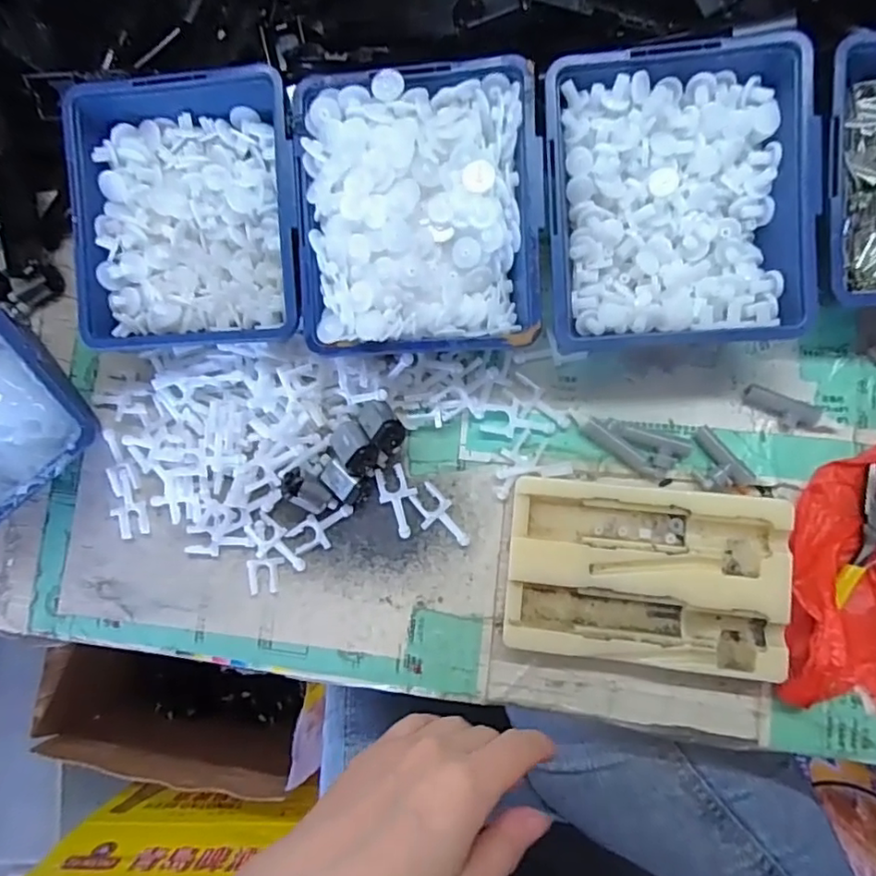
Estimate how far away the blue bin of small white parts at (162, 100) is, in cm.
31.8
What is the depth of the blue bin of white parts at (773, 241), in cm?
29.1
